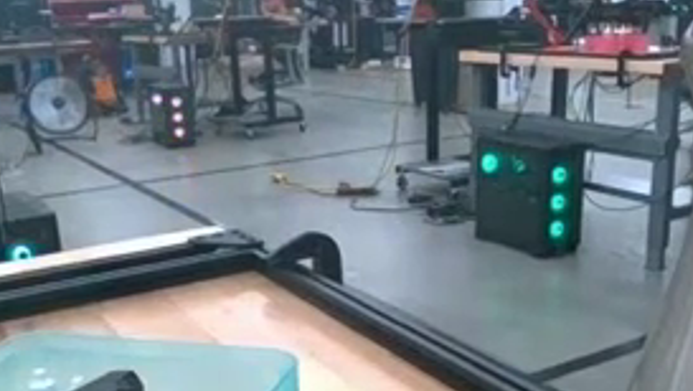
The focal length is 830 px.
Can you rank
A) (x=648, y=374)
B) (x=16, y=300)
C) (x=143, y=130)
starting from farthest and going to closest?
(x=143, y=130) > (x=16, y=300) > (x=648, y=374)

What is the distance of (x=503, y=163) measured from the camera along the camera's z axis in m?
3.791

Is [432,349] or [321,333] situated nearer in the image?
[432,349]

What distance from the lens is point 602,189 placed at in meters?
4.241

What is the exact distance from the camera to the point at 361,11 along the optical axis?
18.536 ft

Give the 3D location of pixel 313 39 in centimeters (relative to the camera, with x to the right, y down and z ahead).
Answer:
(-22.2, -105.4, 583.2)

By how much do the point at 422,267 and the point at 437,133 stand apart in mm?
1609

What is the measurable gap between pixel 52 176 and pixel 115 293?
13.924 ft

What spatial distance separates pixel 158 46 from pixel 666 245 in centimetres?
338.5

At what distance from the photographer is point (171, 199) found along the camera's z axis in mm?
4532

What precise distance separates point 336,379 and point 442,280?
2977mm

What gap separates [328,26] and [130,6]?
4.299ft

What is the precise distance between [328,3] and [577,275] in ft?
9.804

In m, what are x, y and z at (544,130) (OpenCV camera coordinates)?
(0.914, -0.287, 3.819)

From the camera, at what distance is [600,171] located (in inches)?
177.80

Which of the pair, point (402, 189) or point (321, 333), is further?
point (402, 189)

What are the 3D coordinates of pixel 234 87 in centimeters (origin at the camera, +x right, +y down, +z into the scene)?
(-73.2, -69.1, 554.3)

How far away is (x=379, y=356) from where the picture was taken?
60.3cm

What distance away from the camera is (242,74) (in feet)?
19.202

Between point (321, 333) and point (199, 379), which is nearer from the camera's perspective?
point (199, 379)

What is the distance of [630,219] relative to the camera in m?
4.264

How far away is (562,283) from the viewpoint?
3.433m

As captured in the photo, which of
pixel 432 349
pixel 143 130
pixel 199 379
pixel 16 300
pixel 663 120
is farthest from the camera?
pixel 143 130
